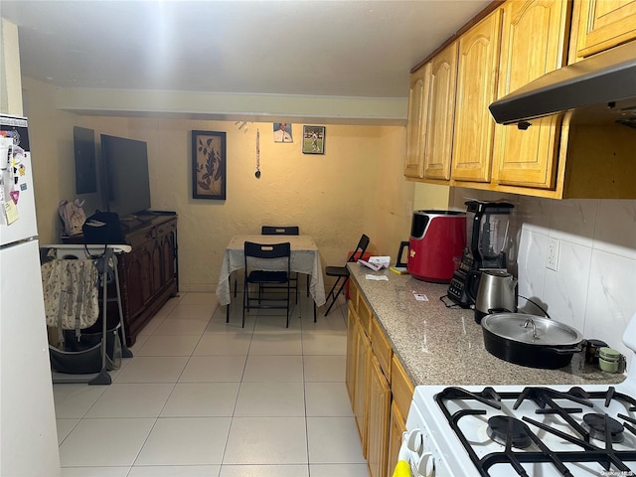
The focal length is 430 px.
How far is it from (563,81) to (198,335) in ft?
12.1

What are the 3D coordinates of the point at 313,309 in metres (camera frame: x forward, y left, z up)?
(4.77, 0.05, -0.79)

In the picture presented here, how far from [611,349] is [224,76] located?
8.12ft

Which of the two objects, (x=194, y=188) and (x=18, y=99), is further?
(x=194, y=188)

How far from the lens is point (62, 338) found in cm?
312

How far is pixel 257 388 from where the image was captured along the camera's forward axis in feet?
9.95

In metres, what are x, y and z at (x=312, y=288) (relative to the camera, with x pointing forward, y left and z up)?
(4.30, 0.05, -0.50)

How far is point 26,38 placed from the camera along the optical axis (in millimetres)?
2109

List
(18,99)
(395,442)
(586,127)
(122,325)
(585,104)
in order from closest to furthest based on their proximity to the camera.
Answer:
(585,104), (586,127), (395,442), (18,99), (122,325)

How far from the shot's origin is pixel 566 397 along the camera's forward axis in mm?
1159

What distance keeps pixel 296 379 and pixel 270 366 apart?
0.98 ft

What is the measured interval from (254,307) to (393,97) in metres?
2.39

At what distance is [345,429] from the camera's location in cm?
255

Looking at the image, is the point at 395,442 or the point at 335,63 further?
the point at 335,63

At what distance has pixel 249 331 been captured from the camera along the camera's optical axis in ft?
13.4

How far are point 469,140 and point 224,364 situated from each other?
8.33 ft

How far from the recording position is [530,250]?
1.90m

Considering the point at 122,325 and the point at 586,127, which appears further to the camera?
the point at 122,325

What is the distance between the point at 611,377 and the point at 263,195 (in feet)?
14.4

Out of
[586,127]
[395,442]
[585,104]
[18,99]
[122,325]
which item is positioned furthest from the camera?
[122,325]

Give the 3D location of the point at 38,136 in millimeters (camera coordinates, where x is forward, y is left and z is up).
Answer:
(3146, 2041, 743)

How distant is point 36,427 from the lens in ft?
5.99

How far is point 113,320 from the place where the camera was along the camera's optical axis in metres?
3.55
